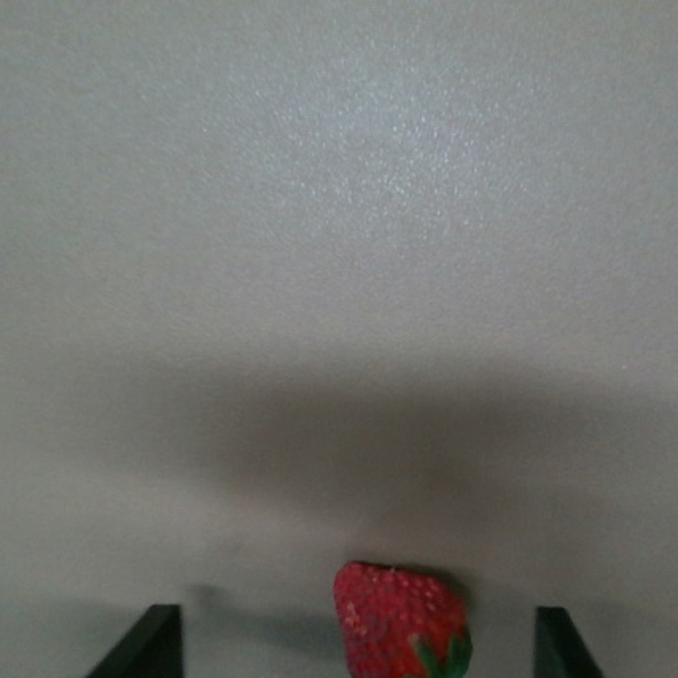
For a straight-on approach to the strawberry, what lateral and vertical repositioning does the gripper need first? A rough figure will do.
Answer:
1 cm right and 1 cm up
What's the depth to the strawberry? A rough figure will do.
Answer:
14 cm
